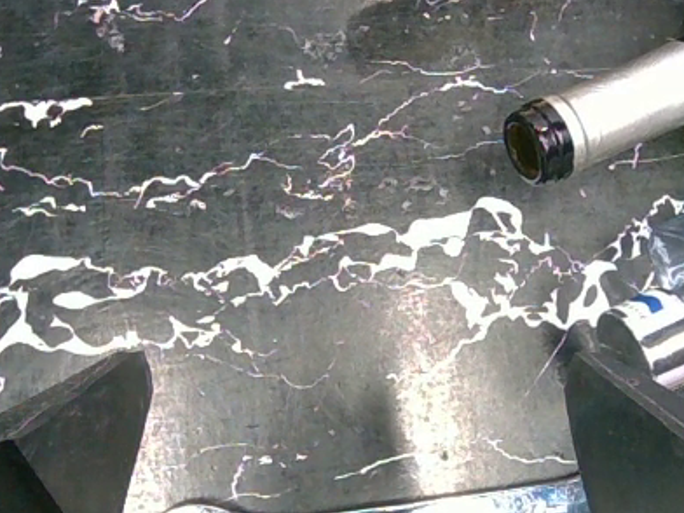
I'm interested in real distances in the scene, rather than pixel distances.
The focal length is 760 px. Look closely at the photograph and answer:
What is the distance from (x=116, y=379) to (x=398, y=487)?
0.182m

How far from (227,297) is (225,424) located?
0.049 m

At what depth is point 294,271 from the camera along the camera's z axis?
30.3 cm

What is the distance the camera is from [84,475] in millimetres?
116

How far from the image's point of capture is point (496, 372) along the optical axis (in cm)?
29.9

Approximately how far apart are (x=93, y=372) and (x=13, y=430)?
0.030 metres

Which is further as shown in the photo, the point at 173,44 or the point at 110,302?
the point at 173,44

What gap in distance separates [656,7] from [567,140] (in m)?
0.130

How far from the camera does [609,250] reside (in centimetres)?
31.0

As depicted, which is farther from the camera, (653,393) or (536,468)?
(536,468)

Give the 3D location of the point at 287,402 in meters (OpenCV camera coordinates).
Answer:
(-0.021, 0.057, 0.294)

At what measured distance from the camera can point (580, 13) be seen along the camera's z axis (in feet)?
1.079

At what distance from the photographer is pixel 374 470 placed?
11.42 inches

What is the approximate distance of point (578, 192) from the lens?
1.030 ft

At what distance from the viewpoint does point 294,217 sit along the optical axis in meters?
0.307

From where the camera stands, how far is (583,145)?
247mm

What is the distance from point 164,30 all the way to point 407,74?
0.338 ft

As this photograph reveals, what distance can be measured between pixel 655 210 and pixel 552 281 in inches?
2.18

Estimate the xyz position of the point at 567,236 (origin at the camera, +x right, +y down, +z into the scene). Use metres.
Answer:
(0.094, -0.008, 0.310)

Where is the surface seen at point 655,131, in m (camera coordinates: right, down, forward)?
(0.109, -0.043, 0.259)

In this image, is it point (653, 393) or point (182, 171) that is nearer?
point (653, 393)

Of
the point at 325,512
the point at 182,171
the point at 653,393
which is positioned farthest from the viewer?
the point at 182,171

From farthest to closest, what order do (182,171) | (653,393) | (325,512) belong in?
(182,171), (325,512), (653,393)
